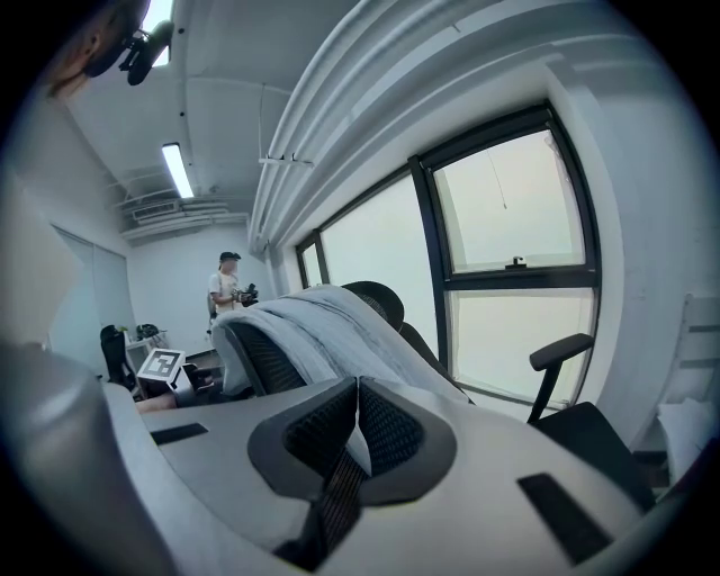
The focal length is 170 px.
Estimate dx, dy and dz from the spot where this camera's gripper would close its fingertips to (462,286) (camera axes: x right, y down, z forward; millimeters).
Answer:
(649, -78, 868)

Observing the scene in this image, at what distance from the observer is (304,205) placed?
1.893 metres

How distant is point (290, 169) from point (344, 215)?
0.783 metres

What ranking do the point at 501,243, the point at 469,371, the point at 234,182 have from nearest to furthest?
1. the point at 501,243
2. the point at 469,371
3. the point at 234,182

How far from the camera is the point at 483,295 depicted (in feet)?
3.020

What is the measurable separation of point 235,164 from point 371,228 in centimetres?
274.4

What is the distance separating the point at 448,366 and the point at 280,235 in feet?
10.306

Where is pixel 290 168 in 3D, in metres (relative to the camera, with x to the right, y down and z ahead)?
(-0.577, -1.017, 1.184)

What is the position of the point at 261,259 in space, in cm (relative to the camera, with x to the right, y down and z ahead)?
(-220.2, -69.3, 346.8)

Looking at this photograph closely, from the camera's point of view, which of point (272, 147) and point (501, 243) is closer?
point (501, 243)

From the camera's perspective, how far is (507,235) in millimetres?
747

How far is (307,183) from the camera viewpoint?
1.520 meters

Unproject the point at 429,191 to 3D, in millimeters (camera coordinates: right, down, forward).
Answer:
(461, -661, 1005)

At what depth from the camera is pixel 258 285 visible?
342.2cm

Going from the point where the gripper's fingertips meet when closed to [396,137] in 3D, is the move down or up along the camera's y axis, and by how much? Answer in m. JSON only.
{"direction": "up", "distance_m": 0.944}

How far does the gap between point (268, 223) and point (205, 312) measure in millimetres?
2374

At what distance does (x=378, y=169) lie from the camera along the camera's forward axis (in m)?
1.127

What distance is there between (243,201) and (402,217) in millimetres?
3552

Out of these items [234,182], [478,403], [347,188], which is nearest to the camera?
[478,403]

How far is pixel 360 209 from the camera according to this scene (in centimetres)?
165.3

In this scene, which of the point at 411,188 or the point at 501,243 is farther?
the point at 411,188

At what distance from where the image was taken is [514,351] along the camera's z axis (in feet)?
2.625

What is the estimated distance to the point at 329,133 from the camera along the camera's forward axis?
896mm

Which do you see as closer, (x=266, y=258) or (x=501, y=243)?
(x=501, y=243)

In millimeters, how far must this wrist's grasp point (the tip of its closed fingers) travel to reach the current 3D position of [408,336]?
395

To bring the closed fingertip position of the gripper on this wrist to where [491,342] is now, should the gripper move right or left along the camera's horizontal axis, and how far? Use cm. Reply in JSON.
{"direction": "right", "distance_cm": 85.1}

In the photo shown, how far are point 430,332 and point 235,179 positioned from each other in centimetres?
398.4
